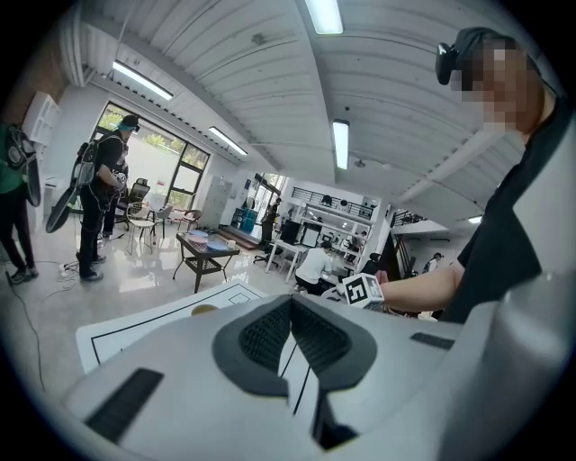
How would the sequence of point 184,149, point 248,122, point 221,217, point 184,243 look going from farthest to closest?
point 221,217
point 184,149
point 248,122
point 184,243

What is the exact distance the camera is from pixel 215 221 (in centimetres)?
445.1

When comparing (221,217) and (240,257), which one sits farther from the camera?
(221,217)

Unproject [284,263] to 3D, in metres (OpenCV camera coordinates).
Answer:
(-0.106, 0.952, 3.587)

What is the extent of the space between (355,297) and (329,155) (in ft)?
10.324

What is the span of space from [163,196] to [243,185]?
300.8 centimetres

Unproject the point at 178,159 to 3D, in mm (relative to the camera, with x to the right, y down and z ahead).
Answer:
(-3248, -2018, 3114)

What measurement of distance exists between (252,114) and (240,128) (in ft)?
1.887

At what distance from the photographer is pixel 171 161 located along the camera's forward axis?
2.943 m

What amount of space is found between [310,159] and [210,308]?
3609mm

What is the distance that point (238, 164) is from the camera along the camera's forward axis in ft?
15.806

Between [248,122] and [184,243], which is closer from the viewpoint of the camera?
[184,243]

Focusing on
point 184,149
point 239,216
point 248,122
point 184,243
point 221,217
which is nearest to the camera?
point 184,243

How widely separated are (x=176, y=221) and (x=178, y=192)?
94.8 cm

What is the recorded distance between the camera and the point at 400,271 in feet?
16.467

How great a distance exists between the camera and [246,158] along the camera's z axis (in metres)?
4.507

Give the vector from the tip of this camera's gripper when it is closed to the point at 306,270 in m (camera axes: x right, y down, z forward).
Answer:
(0.291, 0.670, 2.129)

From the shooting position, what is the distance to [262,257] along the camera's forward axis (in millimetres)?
3360

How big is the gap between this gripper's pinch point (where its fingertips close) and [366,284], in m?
0.233

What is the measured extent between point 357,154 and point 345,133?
1054mm

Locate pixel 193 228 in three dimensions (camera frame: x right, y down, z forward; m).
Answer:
(-2.928, 0.006, 3.666)

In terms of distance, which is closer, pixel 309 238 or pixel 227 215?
pixel 309 238

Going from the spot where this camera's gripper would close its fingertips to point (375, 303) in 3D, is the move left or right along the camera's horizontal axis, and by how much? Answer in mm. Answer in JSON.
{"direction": "right", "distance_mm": 187}

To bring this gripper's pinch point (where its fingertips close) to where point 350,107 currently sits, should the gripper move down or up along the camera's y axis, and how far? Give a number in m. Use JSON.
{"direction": "up", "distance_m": 1.640}

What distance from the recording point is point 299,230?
115.11 inches

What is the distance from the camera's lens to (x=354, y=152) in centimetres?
229.1

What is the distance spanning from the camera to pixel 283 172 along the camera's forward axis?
14.099ft
